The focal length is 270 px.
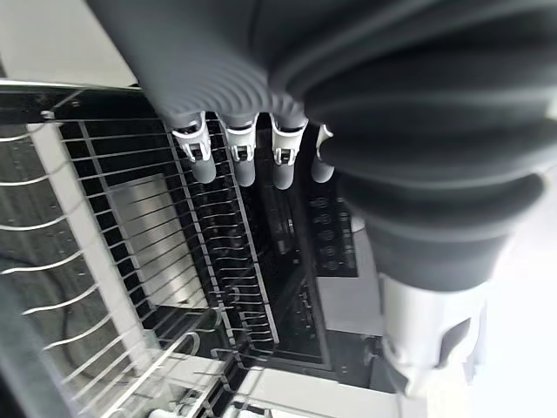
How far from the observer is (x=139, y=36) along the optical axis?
0.199 ft

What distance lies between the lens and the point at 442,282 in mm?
99

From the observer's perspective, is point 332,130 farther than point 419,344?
No

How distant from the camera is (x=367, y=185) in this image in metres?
0.069

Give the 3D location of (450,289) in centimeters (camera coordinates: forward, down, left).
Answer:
(10.3, 2.4, -6.2)

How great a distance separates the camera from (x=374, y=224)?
0.075m

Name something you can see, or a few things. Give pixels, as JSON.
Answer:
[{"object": "metal panel", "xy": [157, 236]}]

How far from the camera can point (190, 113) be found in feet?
0.308

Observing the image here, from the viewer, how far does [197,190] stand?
0.513 m

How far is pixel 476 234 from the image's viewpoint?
60mm

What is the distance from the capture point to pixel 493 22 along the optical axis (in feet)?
0.128

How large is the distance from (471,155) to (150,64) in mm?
76

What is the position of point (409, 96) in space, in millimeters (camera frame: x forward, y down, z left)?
(47, -22, -22)

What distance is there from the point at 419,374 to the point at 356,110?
0.159m

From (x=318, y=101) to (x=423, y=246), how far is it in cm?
5.6

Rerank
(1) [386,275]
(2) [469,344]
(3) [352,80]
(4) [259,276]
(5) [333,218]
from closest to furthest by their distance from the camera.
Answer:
(3) [352,80] < (1) [386,275] < (2) [469,344] < (5) [333,218] < (4) [259,276]

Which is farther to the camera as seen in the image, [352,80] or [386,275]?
[386,275]
